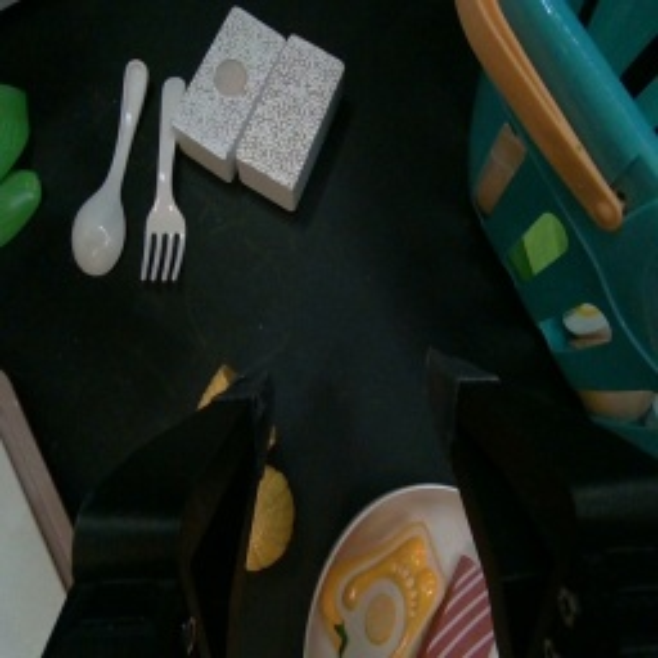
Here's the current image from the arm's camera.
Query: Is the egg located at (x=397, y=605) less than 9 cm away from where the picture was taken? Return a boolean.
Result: False
